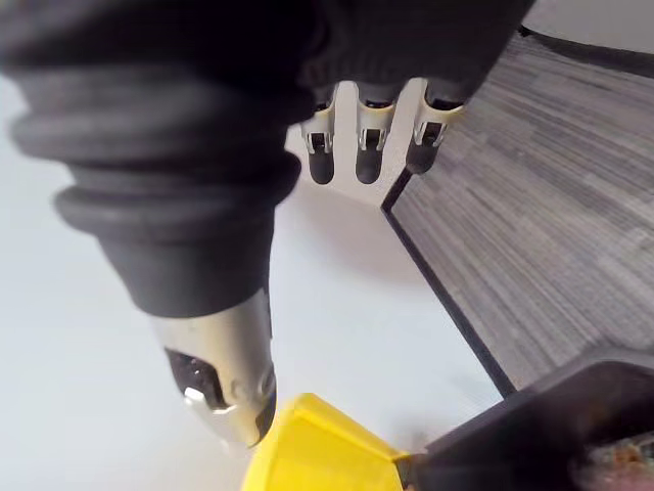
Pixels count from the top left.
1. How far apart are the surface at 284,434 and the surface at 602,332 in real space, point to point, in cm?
The actual distance between the surface at 284,434 and the surface at 602,332 is close to 61.1 centimeters.
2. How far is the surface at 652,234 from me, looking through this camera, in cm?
Seen from the camera, the surface at 652,234 lies at a depth of 50.5 centimeters.
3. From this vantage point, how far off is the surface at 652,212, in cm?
From the lens, the surface at 652,212 is about 51.2 centimeters away.
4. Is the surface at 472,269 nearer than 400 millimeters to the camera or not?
No
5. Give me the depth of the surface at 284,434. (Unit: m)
The surface at 284,434 sits 0.216 meters from the camera.
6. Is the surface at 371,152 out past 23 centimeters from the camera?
No
